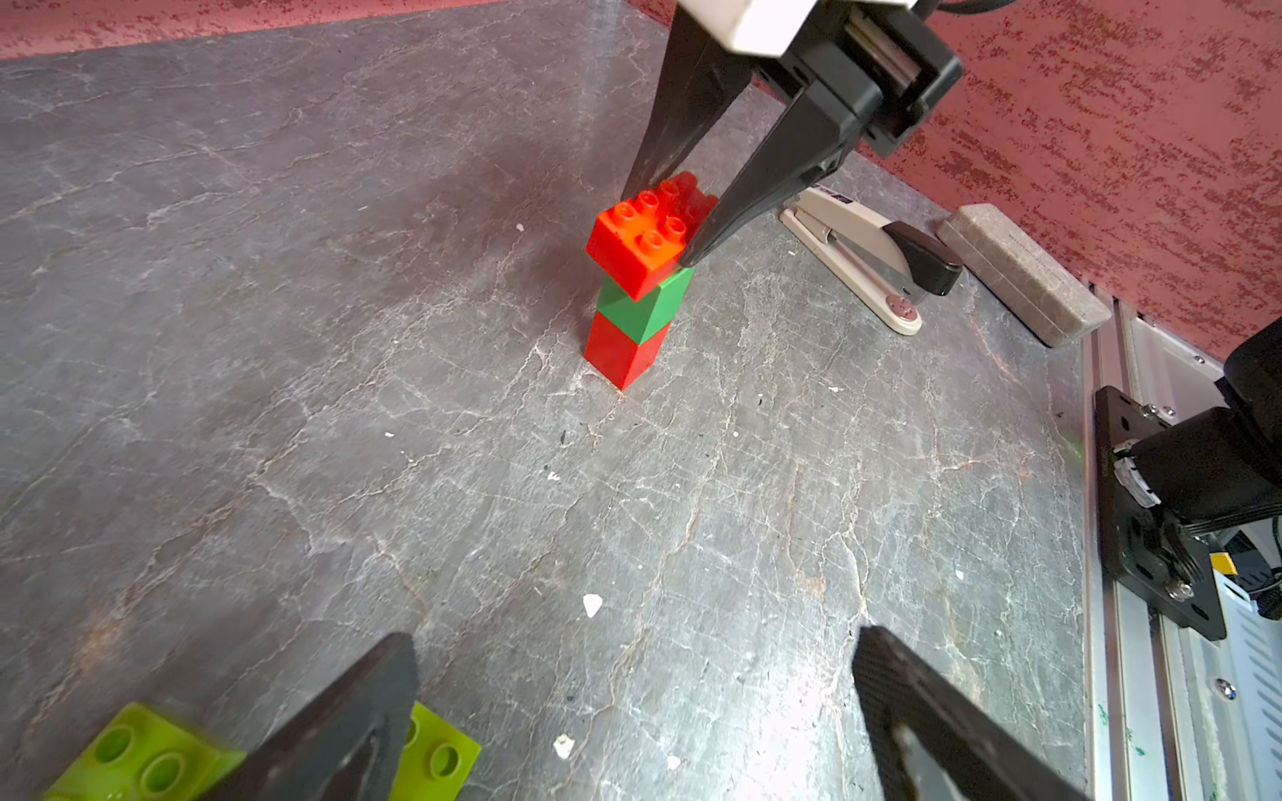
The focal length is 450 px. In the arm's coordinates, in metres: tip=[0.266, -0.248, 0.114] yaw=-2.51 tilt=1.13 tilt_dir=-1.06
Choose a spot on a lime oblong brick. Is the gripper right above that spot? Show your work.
Lime oblong brick: pixel (638, 318)
Going straight down, the gripper lands at: (568, 702)
Error right in the picture ≈ 0.014 m
Error up in the picture ≈ 0.148 m
Picture right, in the arm's axes = (cos(yaw), sin(yaw)) = (cos(-2.51), sin(-2.51)) = (-0.807, -0.590)
Picture up, in the arm's axes = (-sin(yaw), cos(yaw)) = (0.590, -0.807)
Move = error right × picture right + error up × picture up = 0.014 × (-0.807, -0.590) + 0.148 × (0.590, -0.807) = (0.076, -0.128) m
Target = tip + move = (0.266, -0.248) + (0.076, -0.128) = (0.342, -0.376) m
Length of the move = √(0.076² + (-0.128)²) = 0.149 m
Lined up (within 0.02 m)? 0.149 ≥ 0.02, so no
